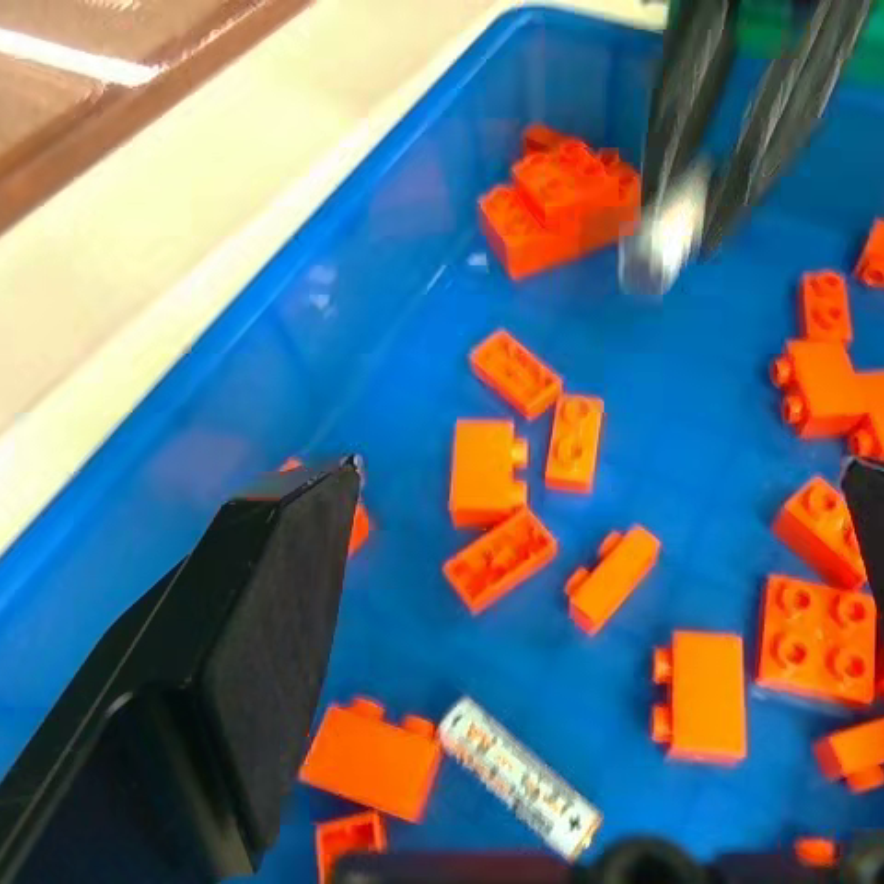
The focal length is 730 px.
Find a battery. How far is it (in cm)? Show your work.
Location: (474, 737)
Edge pixels: (445, 714), (590, 843)
Size in pixels = √((590 − 445)² + (843 − 714)²) = 194 px
True size ≈ 4.5 cm
Distance = focal length × true size / size in pixels = 730 × 4.5 / 194 = 16.9 cm
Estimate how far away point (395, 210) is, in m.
0.24
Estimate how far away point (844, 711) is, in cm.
18.8
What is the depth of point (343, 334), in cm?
23.3
